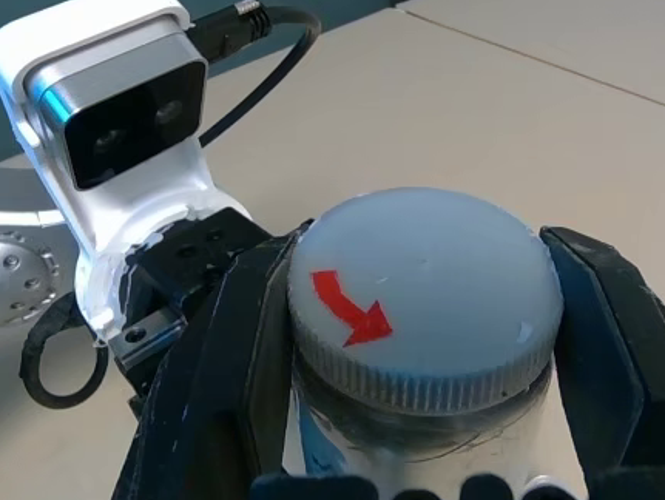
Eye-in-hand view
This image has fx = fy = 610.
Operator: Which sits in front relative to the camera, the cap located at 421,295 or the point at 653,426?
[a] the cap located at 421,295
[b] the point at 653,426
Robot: b
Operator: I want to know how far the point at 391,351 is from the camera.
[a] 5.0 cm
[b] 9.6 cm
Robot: b
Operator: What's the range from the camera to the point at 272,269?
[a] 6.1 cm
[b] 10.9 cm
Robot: b
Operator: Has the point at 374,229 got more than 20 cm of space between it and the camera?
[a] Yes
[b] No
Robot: b
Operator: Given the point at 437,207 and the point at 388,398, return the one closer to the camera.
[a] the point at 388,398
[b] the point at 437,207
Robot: a
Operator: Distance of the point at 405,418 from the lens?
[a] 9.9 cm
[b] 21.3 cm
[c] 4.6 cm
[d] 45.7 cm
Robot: a
